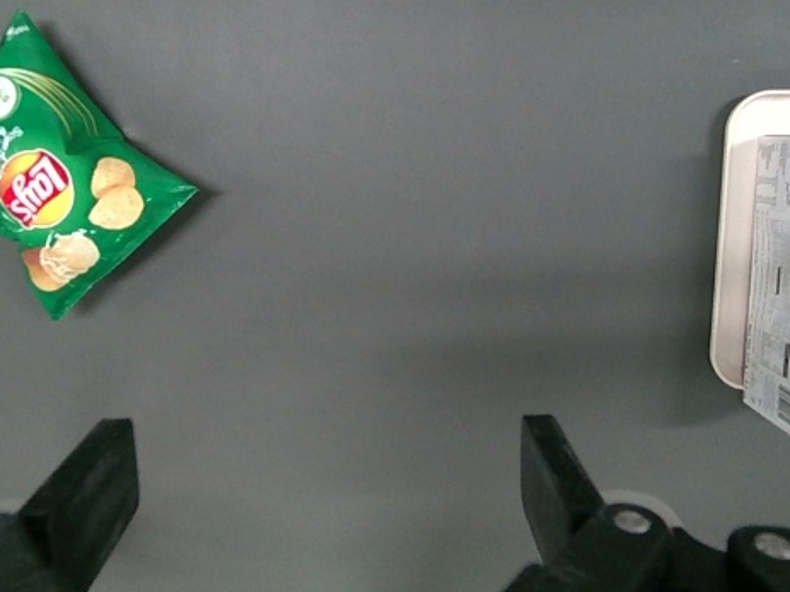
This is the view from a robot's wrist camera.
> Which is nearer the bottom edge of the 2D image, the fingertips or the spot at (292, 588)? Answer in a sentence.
The spot at (292, 588) is nearer the bottom of the 2D image than the fingertips.
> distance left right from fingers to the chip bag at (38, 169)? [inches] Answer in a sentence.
The arm's lateral step to align the jaws with the chip bag at (38, 169) is 9.3 inches left.
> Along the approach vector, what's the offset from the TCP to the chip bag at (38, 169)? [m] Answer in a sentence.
For the fingertips to be even with the chip bag at (38, 169), the arm must advance 0.341 meters.
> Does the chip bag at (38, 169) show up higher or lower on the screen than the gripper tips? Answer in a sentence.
The chip bag at (38, 169) is higher in the picture.
